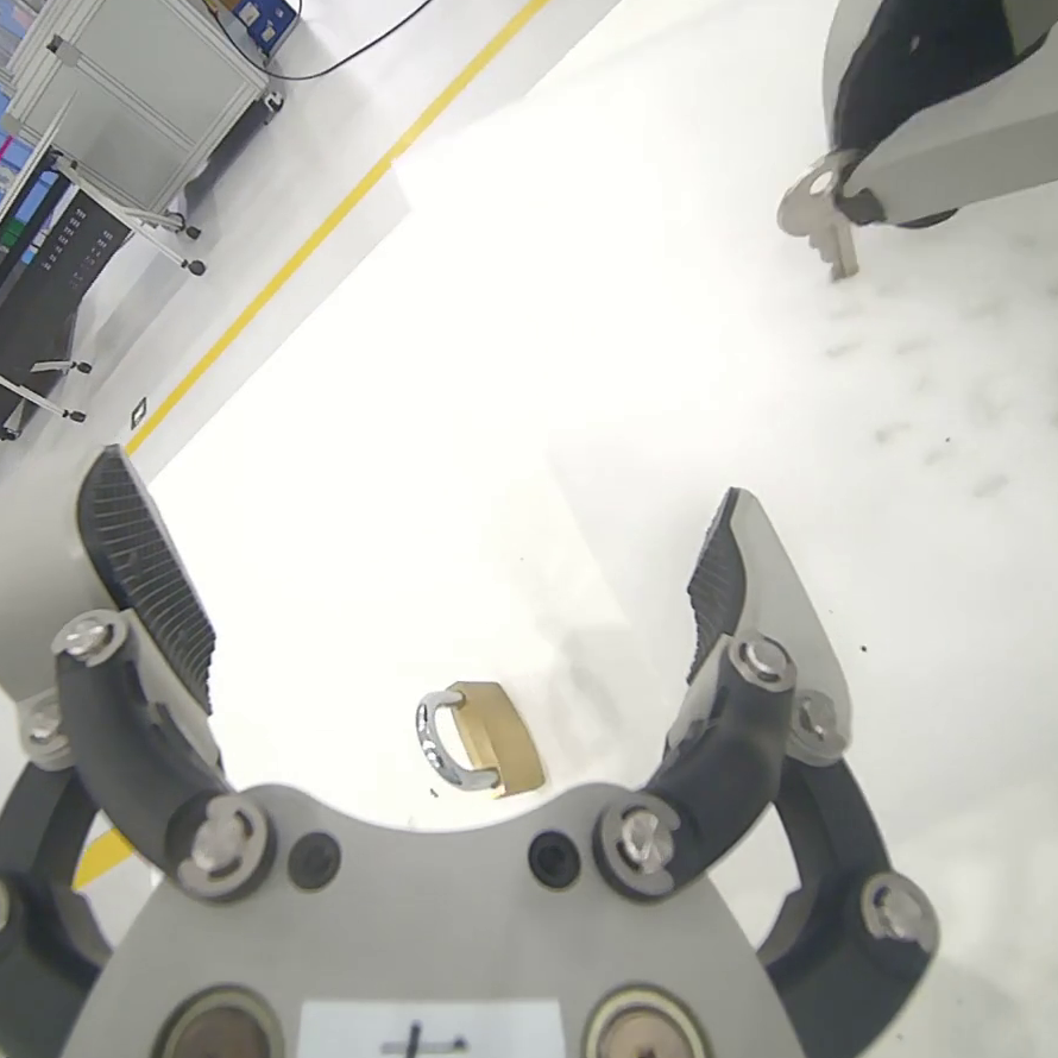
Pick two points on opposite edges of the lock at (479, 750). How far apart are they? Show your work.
True size: about 4.2 cm
Endpoints: (452, 685), (498, 795)
Apparent size = sqrt((498 - 452)^2 + (795 - 685)^2) = 119 px
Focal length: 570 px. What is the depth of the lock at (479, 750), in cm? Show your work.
Distance = focal length * true size / apparent size = 570 * 4.2 / 119 = 20.1 cm
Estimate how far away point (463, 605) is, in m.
0.274
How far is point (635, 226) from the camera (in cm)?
29.0
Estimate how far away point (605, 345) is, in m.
0.276
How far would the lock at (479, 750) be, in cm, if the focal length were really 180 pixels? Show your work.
Distance = focal length * true size / apparent size = 180 * 4.2 / 119 = 6.4 cm
